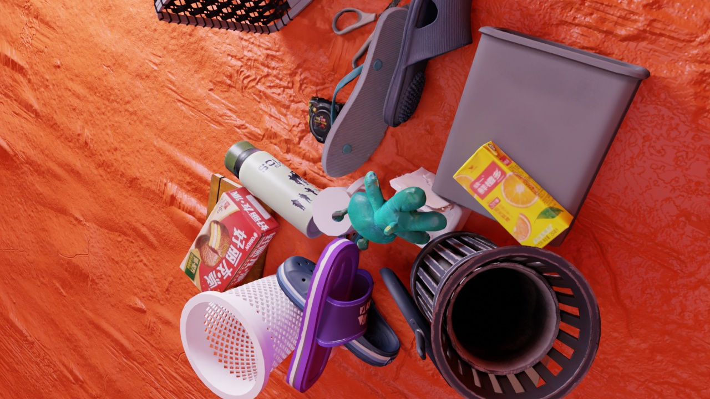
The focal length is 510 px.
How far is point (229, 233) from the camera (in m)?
0.98
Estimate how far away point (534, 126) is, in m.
0.60
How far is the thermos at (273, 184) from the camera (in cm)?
90.5
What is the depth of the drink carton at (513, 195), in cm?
60.9
